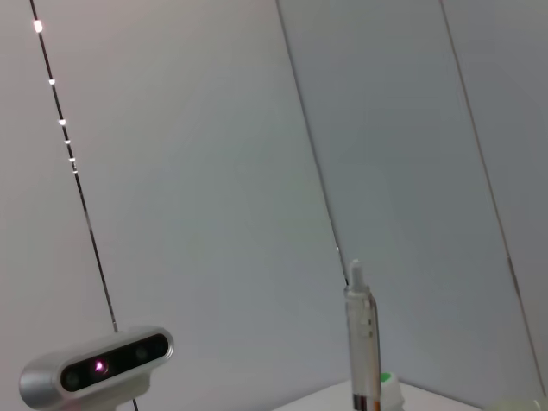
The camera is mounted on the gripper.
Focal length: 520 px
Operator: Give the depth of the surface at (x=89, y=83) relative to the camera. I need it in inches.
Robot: 33.3 in
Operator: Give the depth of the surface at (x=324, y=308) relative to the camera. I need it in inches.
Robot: 37.0 in
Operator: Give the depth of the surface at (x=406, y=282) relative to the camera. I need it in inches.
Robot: 31.1 in
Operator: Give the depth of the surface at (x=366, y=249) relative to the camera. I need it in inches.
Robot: 34.4 in
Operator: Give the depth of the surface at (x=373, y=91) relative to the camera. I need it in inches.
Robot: 29.9 in
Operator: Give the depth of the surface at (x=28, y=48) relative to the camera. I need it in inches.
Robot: 32.3 in
